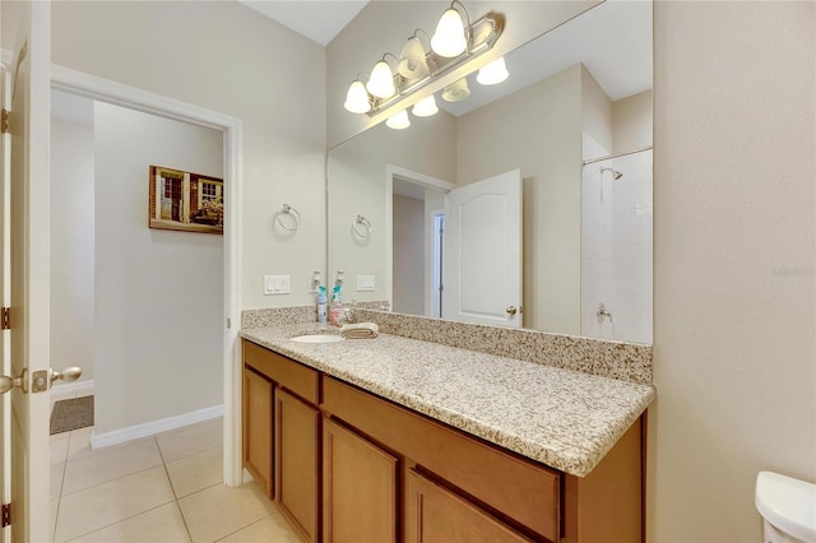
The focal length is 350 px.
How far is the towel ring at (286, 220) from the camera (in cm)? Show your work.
Endpoints: (286, 204), (286, 233)
Physical size ~ 17.8 cm
Size in the image = 233 - 204 = 29 px
Distance from the camera = focal length * physical size / size in the image = 350 * 17.8 / 29 = 214.8 cm
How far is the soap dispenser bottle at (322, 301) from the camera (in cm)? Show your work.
Endpoints: (322, 284), (322, 323)
Physical size ~ 24.0 cm
Size in the image = 323 - 284 = 39 px
Distance from the camera = focal length * physical size / size in the image = 350 * 24.0 / 39 = 215.4 cm
